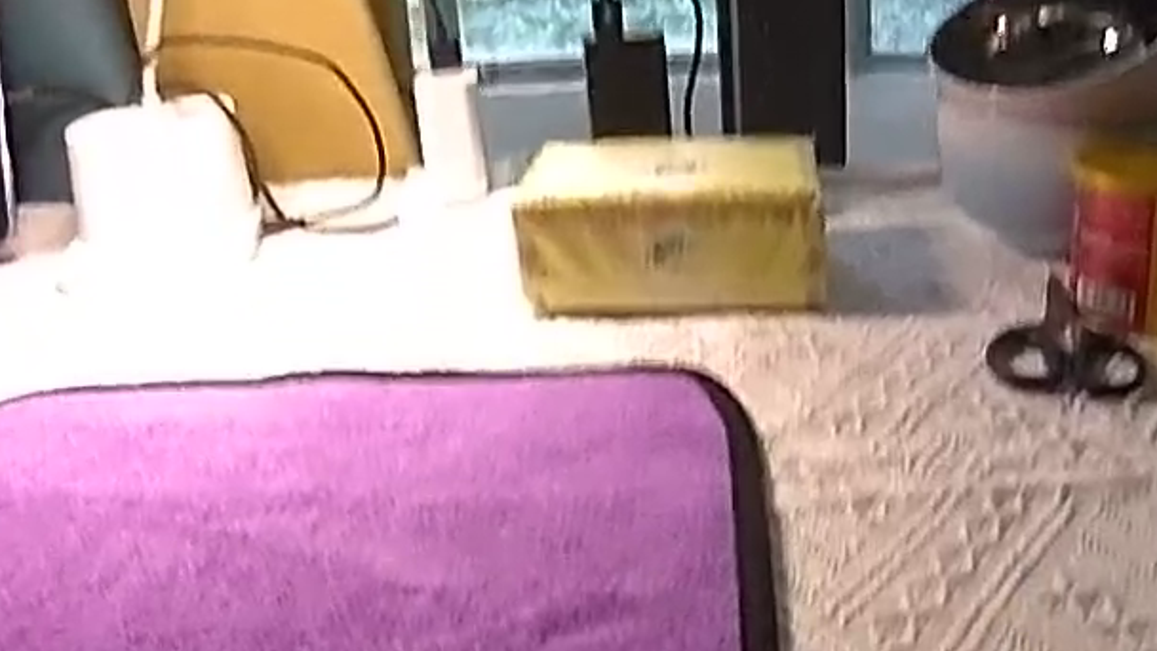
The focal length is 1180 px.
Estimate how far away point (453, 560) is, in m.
0.311
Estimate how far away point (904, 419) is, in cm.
36.5
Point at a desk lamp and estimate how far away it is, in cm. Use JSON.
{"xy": [156, 172], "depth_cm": 55.9}
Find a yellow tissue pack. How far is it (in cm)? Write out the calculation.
Pixel: (611, 223)
Edge pixels: (514, 230), (822, 220)
Apparent size = √((822 − 514)² + (230 − 220)²) = 308 px
True size ≈ 11.8 cm
Distance from the camera = focal length × true size ÷ apparent size = 1180 × 11.8 ÷ 308 = 45.2 cm
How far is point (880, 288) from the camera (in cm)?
46.1
